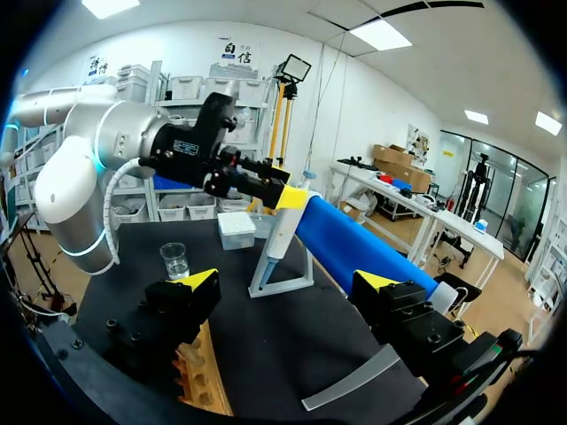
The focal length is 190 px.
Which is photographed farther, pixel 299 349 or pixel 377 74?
pixel 377 74

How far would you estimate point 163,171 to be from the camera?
0.180 meters

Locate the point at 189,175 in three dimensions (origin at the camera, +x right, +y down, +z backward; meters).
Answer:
(-0.110, -0.035, -0.186)

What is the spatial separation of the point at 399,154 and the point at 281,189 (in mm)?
3450

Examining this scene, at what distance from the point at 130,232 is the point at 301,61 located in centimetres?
171.9

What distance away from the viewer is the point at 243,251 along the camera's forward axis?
551 millimetres

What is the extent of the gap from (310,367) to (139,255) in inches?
21.50

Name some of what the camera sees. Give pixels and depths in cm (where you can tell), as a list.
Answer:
- beaker [174,258]
- tip box [236,230]: 54.0 cm

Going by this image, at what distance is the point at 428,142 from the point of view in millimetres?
3637

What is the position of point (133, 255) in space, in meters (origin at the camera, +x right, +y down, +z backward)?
(-0.474, 0.149, -0.415)

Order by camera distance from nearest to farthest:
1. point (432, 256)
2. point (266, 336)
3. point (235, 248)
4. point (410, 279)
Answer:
point (410, 279), point (266, 336), point (235, 248), point (432, 256)

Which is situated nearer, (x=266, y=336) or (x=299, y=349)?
(x=299, y=349)

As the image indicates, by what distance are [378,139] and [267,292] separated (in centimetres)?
346.0

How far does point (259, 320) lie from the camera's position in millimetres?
337

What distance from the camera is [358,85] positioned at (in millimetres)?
2424

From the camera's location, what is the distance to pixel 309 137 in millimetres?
2491

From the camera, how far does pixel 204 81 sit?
4.494ft

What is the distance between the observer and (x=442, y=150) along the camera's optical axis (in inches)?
155.06
